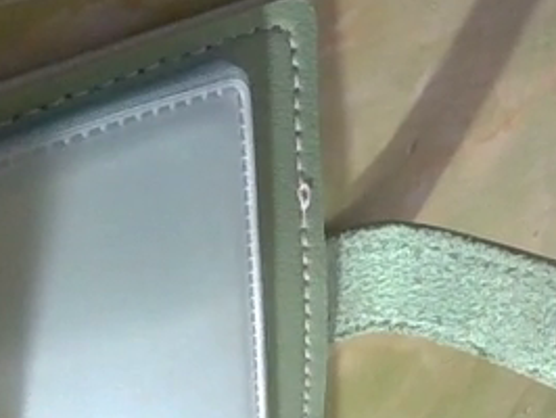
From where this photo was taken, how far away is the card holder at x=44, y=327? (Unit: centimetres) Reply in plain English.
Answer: Relative to the camera, the card holder at x=44, y=327 sits at a depth of 8.7 cm.
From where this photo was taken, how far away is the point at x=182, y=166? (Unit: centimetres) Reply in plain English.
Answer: Relative to the camera, the point at x=182, y=166 sits at a depth of 9.2 cm.
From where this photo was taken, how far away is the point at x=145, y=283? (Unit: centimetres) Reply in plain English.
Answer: Relative to the camera, the point at x=145, y=283 sits at a depth of 9.5 cm.
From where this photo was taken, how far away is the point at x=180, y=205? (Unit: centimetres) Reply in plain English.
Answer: Relative to the camera, the point at x=180, y=205 sits at a depth of 9.4 cm.
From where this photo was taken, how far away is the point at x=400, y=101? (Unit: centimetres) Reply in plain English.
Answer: Relative to the camera, the point at x=400, y=101 sits at a depth of 12.8 cm.
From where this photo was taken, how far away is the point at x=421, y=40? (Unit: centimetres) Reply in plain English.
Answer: Relative to the camera, the point at x=421, y=40 sits at a depth of 12.6 cm.
